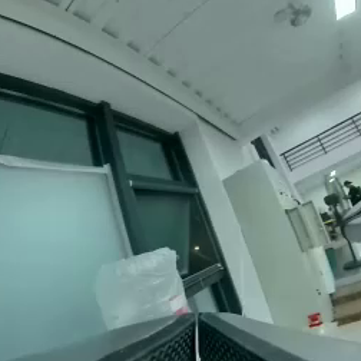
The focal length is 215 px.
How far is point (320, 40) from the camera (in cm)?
172.3
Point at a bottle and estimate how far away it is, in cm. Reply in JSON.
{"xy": [142, 286], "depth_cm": 58.3}
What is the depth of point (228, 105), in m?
2.491
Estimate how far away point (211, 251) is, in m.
1.919
